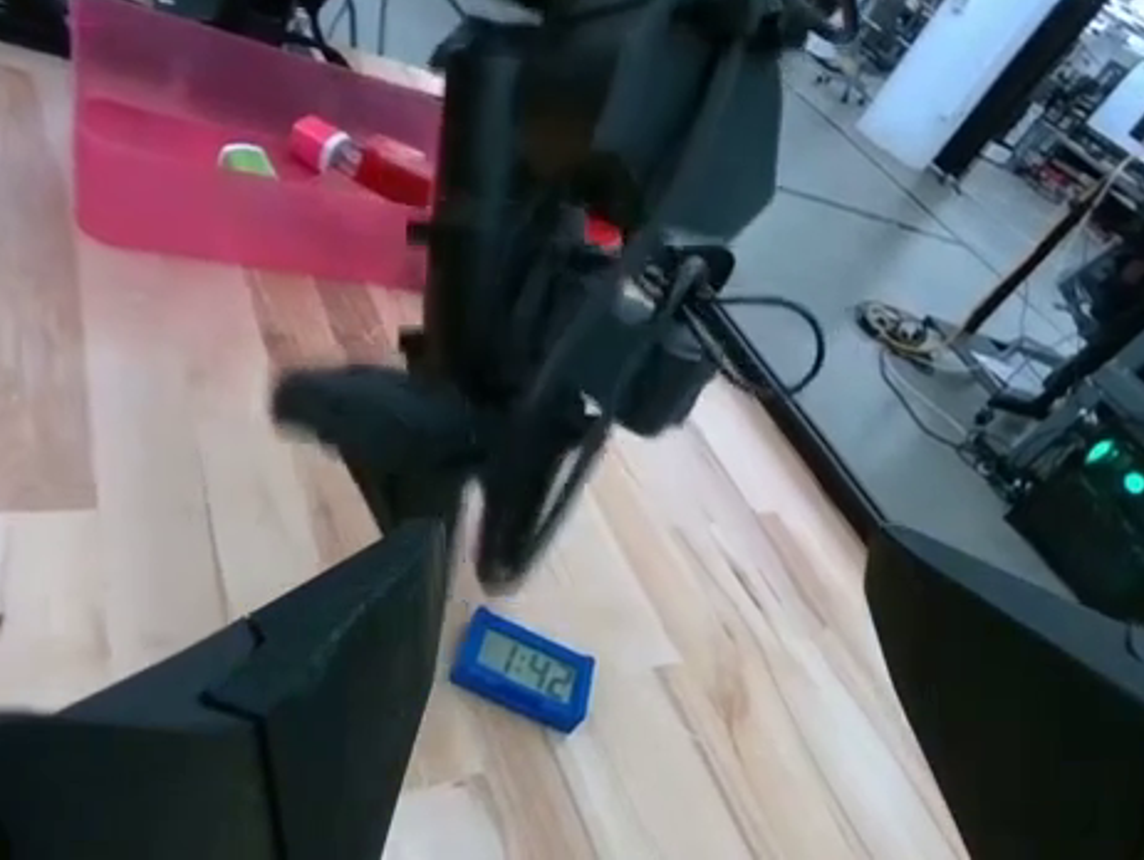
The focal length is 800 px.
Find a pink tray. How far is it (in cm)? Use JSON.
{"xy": [184, 90], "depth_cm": 57.1}
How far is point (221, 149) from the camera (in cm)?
57.2
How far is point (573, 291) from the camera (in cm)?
28.2
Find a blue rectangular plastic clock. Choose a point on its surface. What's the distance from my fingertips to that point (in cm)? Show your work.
Where the fingertips would meet: at (661, 555), depth ≈ 10.9 cm
Blue rectangular plastic clock: at (516, 670), depth ≈ 35.6 cm
Ahead = object depth − fingertip depth = 35.6 − 10.9 = 24.7 cm
Right of the fingertips ≈ -4.0 cm
Down from the fingertips ≈ 9.3 cm
Total distance = √(ahead² + right² + down²) = √(24.7² + (-4.0)² + 9.3²) = 26.7 cm
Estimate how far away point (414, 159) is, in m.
0.600
